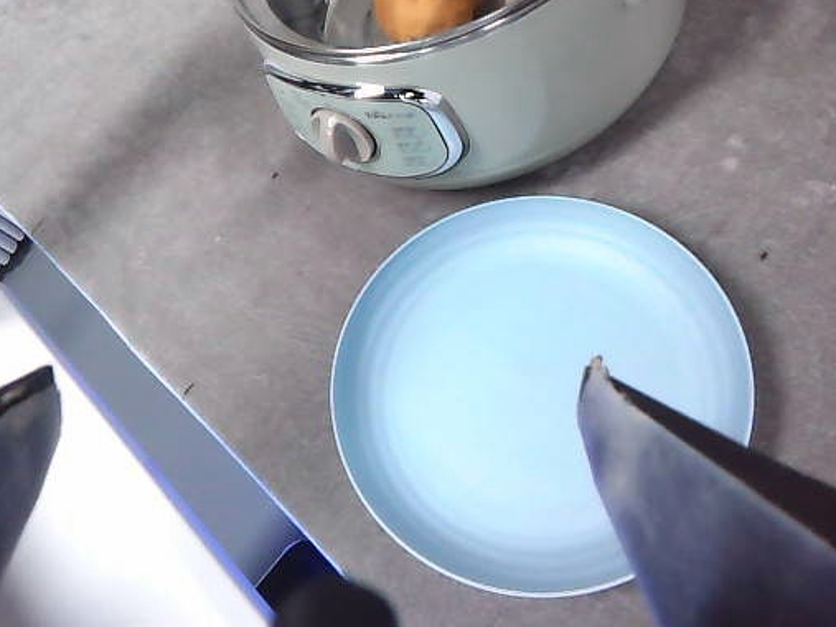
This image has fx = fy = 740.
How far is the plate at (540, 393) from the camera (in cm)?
36.2
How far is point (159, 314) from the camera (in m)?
0.51
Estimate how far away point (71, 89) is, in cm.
66.9
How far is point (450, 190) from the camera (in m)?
0.46
